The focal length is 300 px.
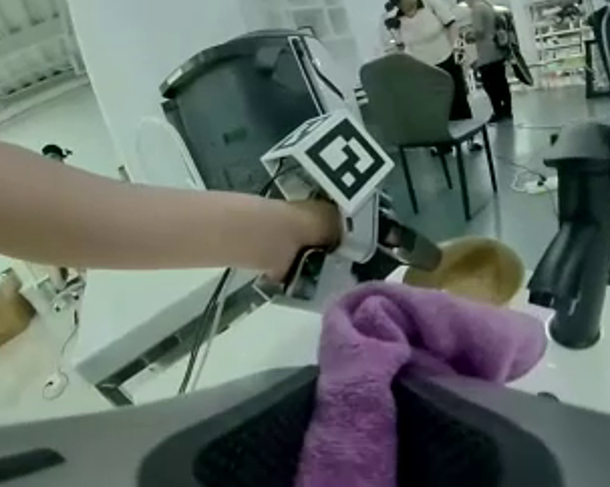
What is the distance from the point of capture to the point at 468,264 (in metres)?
0.302

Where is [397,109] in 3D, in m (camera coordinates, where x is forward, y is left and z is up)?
(1.099, -0.362, 0.538)

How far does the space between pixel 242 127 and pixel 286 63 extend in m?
0.285

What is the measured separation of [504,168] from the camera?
151.3 centimetres

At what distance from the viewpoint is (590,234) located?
0.484ft

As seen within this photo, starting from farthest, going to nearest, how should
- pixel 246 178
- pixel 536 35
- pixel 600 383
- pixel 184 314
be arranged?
pixel 536 35
pixel 246 178
pixel 184 314
pixel 600 383

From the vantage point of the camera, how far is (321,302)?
252 millimetres

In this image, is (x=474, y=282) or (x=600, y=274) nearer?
(x=600, y=274)

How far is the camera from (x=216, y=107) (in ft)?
3.304

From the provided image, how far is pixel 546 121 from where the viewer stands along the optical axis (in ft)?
6.236

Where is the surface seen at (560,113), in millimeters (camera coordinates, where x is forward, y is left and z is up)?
(1946, -2237, 1134)

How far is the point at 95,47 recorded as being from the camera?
95.7 centimetres

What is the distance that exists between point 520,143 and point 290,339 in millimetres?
2190

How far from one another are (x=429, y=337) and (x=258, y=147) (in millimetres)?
1003

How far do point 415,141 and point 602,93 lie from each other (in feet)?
9.878

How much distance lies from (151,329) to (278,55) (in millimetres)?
931

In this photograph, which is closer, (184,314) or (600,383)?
(600,383)

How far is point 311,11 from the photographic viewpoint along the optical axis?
195.2 cm

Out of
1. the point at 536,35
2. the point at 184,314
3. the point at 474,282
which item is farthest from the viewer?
the point at 536,35

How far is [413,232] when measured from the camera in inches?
10.85

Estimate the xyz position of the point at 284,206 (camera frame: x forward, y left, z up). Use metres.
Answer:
(0.228, 0.015, 0.028)

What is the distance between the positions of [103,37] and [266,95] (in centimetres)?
76.1
